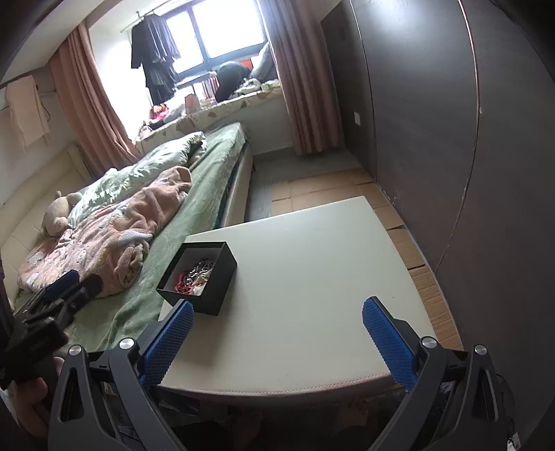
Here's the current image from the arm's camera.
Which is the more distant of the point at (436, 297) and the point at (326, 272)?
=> point at (436, 297)
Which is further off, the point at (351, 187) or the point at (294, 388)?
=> point at (351, 187)
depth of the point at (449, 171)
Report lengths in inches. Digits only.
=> 19.4
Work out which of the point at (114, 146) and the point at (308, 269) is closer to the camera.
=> point at (308, 269)
